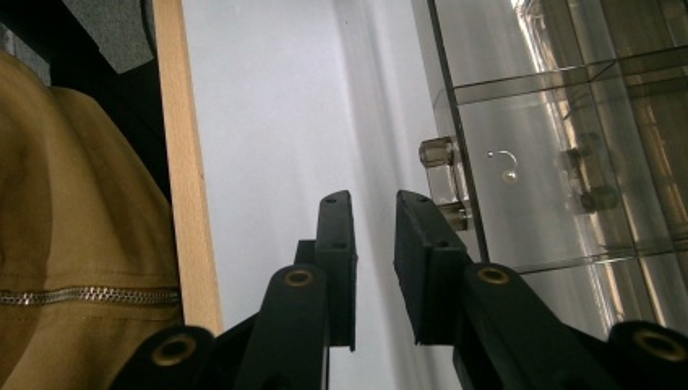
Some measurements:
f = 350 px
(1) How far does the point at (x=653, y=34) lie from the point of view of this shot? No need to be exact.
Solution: Approx. 18 centimeters.
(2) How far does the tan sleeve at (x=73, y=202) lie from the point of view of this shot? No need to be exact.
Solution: Approx. 19 centimeters.
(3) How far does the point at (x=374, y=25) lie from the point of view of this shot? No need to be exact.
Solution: Approx. 19 centimeters.
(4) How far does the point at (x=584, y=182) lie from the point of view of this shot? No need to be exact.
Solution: Approx. 17 centimeters.
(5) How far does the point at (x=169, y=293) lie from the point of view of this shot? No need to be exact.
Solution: Approx. 21 centimeters.
